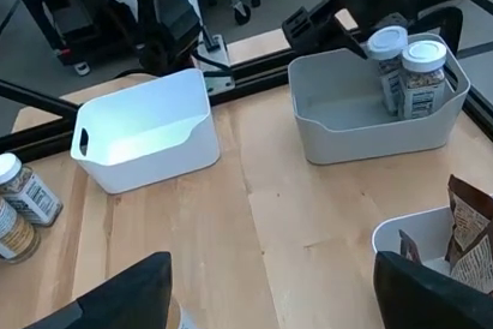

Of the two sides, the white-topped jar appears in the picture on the right.
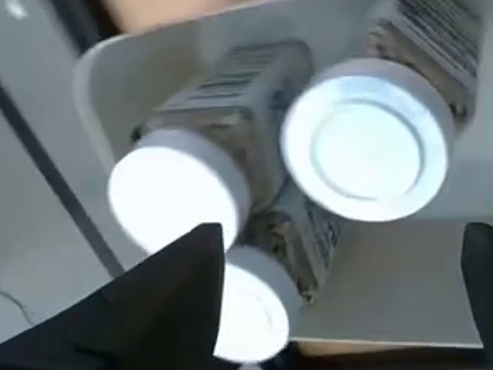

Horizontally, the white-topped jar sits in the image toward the right.
